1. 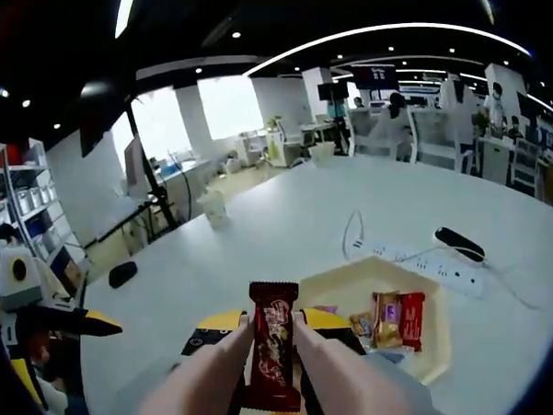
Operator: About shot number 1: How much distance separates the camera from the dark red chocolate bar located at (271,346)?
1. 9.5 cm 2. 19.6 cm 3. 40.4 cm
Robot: 1. 9.5 cm
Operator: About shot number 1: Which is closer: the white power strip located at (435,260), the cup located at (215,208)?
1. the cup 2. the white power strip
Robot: 2. the white power strip
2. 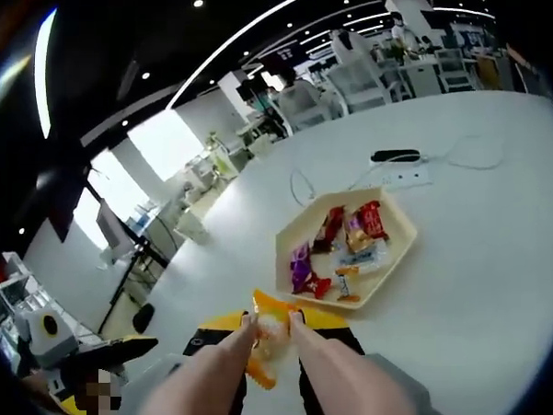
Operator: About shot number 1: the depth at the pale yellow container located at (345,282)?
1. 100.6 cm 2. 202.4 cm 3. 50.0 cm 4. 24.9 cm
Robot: 4. 24.9 cm
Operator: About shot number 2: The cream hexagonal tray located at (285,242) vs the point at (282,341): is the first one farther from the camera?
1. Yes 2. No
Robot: 1. Yes
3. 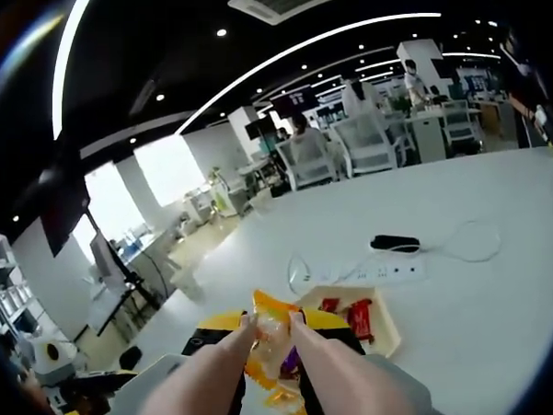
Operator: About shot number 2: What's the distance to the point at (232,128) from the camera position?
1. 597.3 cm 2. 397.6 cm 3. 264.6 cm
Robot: 1. 597.3 cm
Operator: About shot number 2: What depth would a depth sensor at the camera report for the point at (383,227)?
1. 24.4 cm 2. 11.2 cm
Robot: 1. 24.4 cm
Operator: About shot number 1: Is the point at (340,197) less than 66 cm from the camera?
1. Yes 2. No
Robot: 1. Yes
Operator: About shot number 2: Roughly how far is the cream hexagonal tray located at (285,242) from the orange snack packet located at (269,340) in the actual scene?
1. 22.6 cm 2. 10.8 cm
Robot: 1. 22.6 cm
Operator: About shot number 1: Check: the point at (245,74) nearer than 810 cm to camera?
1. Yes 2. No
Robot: 1. Yes
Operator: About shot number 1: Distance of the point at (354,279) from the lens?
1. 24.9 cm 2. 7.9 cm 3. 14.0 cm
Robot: 1. 24.9 cm
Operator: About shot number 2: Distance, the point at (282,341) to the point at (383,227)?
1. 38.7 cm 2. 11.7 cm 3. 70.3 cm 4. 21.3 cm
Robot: 4. 21.3 cm
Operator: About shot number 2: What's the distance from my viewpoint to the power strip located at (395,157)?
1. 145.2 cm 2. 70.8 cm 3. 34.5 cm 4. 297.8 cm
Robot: 3. 34.5 cm
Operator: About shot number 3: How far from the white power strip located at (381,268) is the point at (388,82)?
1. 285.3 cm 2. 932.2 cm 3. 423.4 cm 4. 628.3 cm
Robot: 4. 628.3 cm
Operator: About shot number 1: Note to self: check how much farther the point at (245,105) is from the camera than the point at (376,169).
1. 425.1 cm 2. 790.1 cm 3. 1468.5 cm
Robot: 1. 425.1 cm
